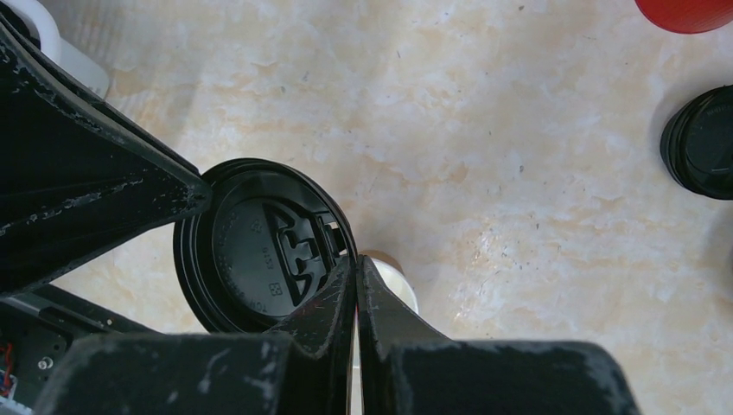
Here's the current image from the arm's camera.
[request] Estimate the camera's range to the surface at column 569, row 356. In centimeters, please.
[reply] 3.2
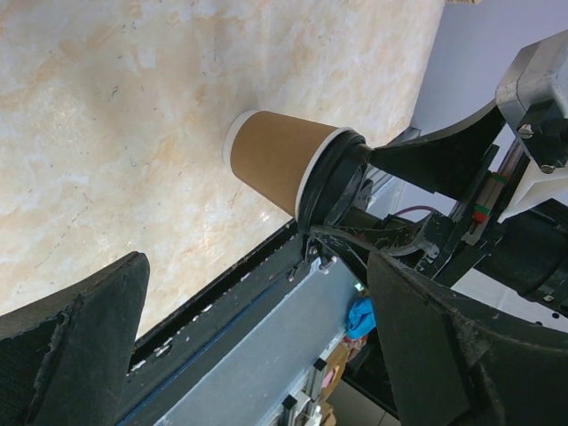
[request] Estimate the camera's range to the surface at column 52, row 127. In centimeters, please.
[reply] 20.4
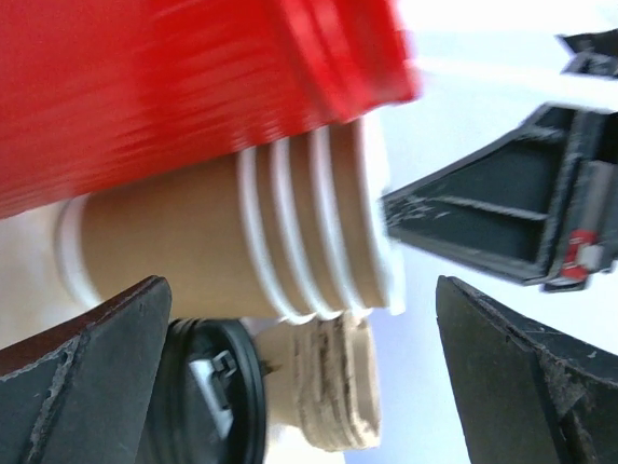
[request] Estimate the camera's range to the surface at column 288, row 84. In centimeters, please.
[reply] 10.4
